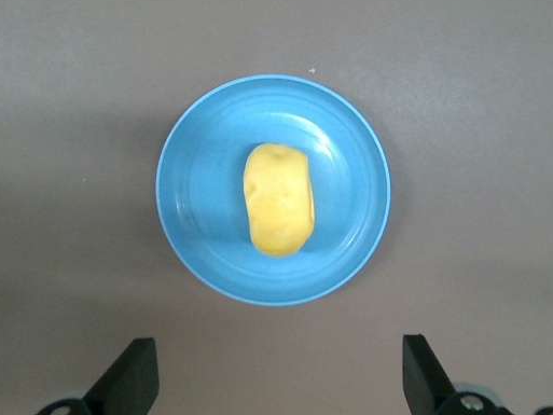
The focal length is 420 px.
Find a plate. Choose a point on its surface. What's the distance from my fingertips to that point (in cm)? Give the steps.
Where the fingertips would meet: pixel (280, 344), depth ≈ 16.4 cm
Plate: pixel (289, 110), depth ≈ 35.0 cm
Ahead = object depth - fingertip depth = 35.0 - 16.4 = 18.6 cm
Right of the fingertips ≈ -0.4 cm
Down from the fingertips ≈ -12.9 cm
Straight-line distance = √(ahead² + right² + down²) = √(18.6² + (-0.4)² + (-12.9)²) = 22.6 cm
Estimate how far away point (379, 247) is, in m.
0.377
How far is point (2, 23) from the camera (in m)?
0.352
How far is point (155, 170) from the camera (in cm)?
37.1
